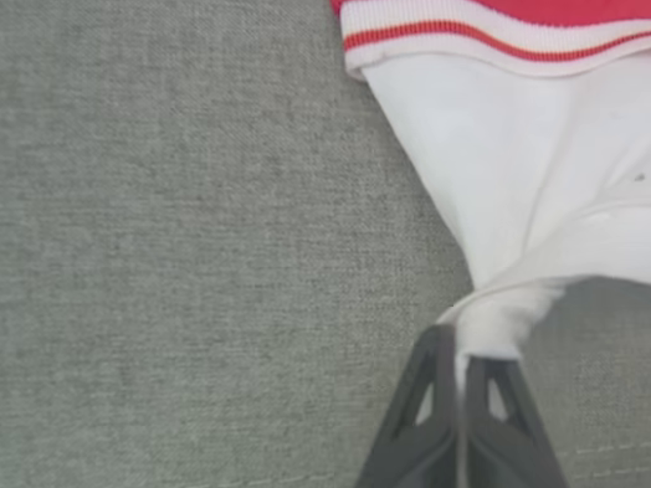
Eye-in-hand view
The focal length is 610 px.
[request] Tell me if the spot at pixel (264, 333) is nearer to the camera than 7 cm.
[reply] No.
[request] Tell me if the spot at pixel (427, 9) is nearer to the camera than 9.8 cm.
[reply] No.
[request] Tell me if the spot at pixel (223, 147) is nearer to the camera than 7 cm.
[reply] No.
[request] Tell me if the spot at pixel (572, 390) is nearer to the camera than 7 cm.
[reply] No.
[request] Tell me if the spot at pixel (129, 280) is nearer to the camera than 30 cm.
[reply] Yes.
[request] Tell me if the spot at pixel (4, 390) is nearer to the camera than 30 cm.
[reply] Yes.
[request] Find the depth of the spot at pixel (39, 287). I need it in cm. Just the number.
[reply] 14.8
